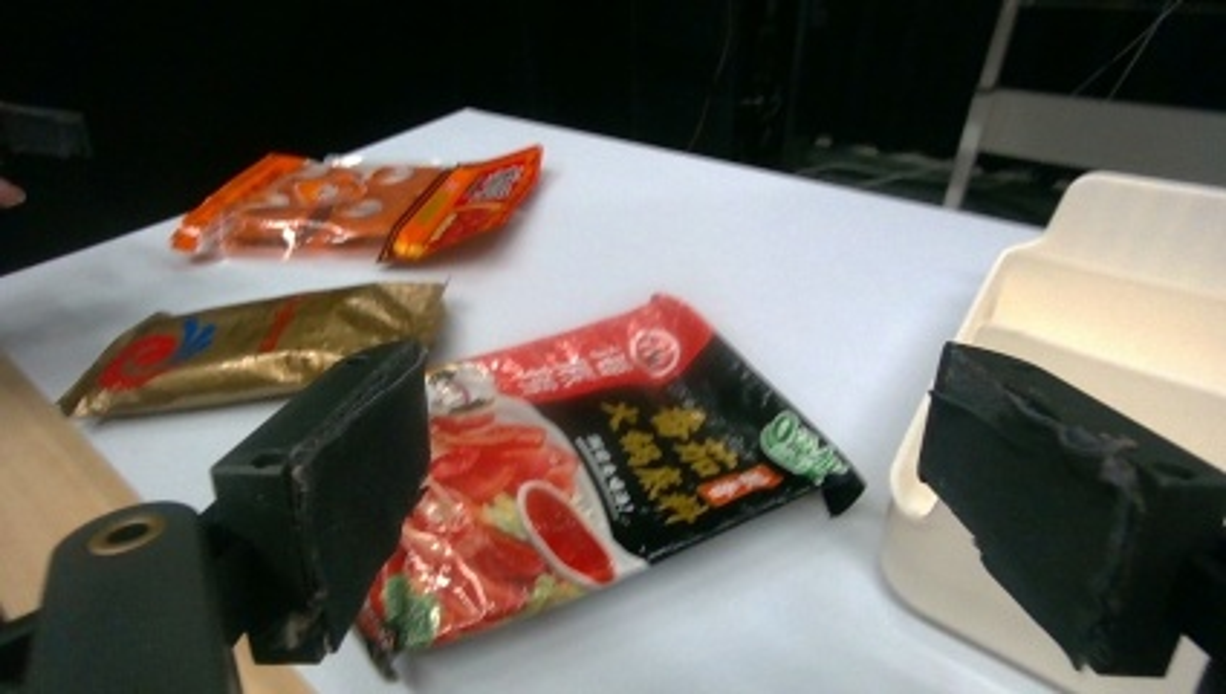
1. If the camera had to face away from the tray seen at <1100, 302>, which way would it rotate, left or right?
left
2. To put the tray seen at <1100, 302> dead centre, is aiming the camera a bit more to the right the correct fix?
yes
